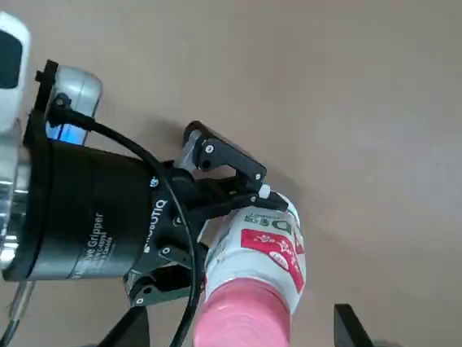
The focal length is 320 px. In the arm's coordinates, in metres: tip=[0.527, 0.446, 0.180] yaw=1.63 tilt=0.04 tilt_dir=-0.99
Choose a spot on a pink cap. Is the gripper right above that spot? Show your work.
Pink cap: at (243, 334)
Where the gripper would land: (244, 307)
Gap right in the image ≈ 0.002 m
Gap up in the image ≈ 0.003 m
Image right, in the arm's axes = (cos(yaw), sin(yaw)) = (cos(1.63), sin(1.63)) = (-0.059, 0.998)
Image up, in the arm's axes = (-sin(yaw), cos(yaw)) = (-0.998, -0.059)
Move = gap right × image right + gap up × image up = 0.002 × (-0.059, 0.998) + 0.003 × (-0.998, -0.059) = (-0.003, 0.002) m
Target = tip + move = (0.527, 0.446) + (-0.003, 0.002) = (0.524, 0.448) m
Distance to move = √((-0.003)² + 0.002²) = 0.004 m
Lined up (within 0.02 m)? 0.004 < 0.02, so yes
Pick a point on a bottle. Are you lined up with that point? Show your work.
Bottle: at (258, 248)
Where the gripper would land: (244, 307)
Gap right in the image ≈ 0.007 m
Gap up in the image ≈ 0.026 m
Image right, in the arm's axes = (cos(yaw), sin(yaw)) = (cos(1.63), sin(1.63)) = (-0.059, 0.998)
Image up, in the arm's axes = (-sin(yaw), cos(yaw)) = (-0.998, -0.059)
Move = gap right × image right + gap up × image up = 0.007 × (-0.059, 0.998) + 0.026 × (-0.998, -0.059) = (-0.026, 0.005) m
Target = tip + move = (0.527, 0.446) + (-0.026, 0.005) = (0.501, 0.451) m
Distance to move = √((-0.026)² + 0.005²) = 0.026 m
Lined up (within 0.02 m)? 0.026 ≥ 0.02, so no
